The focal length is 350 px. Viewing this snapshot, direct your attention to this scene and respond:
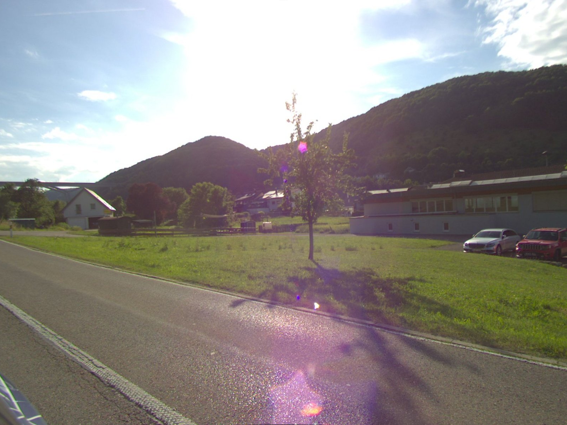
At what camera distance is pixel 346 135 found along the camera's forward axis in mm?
15458

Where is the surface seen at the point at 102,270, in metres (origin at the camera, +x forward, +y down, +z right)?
(9.88, 1.56, -5.02)

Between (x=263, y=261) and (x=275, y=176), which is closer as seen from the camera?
(x=263, y=261)

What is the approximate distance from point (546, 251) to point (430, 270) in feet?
30.2

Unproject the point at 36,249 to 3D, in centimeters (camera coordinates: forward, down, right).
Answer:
(1720, 173, -1194)

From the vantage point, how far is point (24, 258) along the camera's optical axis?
1327 centimetres

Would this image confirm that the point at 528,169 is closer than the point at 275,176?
No

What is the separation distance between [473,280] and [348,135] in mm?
7806

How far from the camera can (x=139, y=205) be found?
78.7 m

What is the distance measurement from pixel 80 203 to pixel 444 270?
7972 cm

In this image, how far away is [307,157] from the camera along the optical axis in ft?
49.7

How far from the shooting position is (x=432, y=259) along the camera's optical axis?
15.2 metres

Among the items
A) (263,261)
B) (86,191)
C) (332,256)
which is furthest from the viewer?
(86,191)

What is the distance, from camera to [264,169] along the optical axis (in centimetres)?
1478

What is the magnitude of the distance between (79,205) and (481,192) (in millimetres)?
74882

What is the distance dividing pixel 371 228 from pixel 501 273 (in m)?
29.4

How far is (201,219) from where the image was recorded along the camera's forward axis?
63420 mm

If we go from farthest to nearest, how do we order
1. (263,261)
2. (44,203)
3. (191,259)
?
(44,203)
(191,259)
(263,261)

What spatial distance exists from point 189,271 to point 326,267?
4588mm

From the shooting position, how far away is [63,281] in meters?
8.21

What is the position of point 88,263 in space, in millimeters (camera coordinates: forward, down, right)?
(11884, 1656, -6523)

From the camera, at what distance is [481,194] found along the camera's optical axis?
114 feet

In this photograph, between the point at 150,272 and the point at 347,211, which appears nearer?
the point at 150,272
